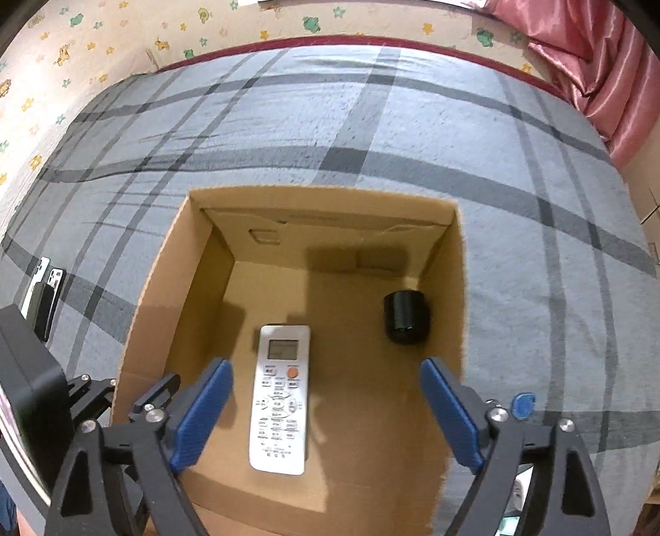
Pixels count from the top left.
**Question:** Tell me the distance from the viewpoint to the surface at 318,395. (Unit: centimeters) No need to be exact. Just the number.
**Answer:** 22

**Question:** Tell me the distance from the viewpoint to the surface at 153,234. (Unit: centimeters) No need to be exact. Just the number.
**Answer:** 34

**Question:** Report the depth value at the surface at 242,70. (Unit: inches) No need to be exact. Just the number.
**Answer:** 22

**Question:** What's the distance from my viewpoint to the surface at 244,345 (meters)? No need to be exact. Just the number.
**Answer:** 0.25

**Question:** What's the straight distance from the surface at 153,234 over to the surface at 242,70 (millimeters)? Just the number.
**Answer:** 562

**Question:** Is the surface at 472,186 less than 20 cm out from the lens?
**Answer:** no

